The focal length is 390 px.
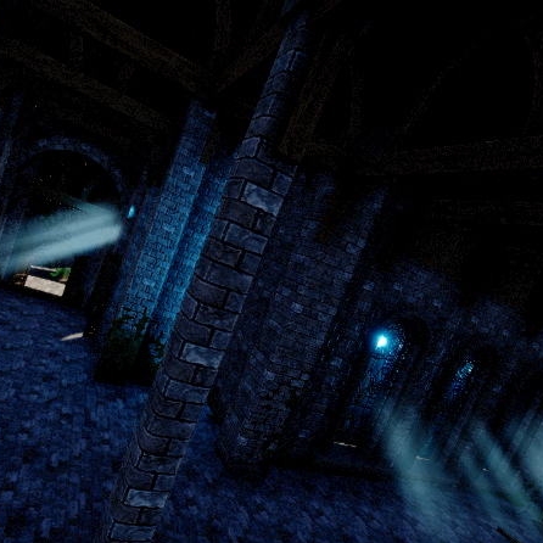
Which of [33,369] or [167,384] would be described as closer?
[167,384]

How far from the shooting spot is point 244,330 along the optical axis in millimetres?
10708

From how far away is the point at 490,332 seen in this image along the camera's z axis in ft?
37.9

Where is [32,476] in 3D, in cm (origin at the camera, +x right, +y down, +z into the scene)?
(-384, 329, 574)

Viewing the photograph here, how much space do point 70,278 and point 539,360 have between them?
994 inches

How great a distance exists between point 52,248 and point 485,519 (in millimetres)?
47356

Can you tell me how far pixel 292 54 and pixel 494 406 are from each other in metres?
12.4

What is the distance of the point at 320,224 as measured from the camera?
8020mm

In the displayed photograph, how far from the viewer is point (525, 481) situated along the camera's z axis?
14.0 m

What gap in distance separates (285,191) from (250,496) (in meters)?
6.62

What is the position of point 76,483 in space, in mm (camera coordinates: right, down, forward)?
(-3246, 3522, 5994)

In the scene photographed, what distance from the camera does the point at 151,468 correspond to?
3.77 m

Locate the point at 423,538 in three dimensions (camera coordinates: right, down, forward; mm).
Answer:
(3412, 6115, 8910)

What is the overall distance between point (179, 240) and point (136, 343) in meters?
2.97

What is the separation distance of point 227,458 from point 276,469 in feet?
5.11

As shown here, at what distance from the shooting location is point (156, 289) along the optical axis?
391 inches

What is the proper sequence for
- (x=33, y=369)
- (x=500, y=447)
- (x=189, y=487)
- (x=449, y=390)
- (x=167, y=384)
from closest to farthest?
(x=167, y=384) < (x=189, y=487) < (x=33, y=369) < (x=449, y=390) < (x=500, y=447)

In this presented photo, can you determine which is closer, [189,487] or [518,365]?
[189,487]

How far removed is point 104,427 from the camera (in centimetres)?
788

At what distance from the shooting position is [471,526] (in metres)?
10.5

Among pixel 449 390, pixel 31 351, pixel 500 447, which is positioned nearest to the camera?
pixel 31 351

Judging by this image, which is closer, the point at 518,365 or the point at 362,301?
the point at 362,301

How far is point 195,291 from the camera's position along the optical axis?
12.3 ft
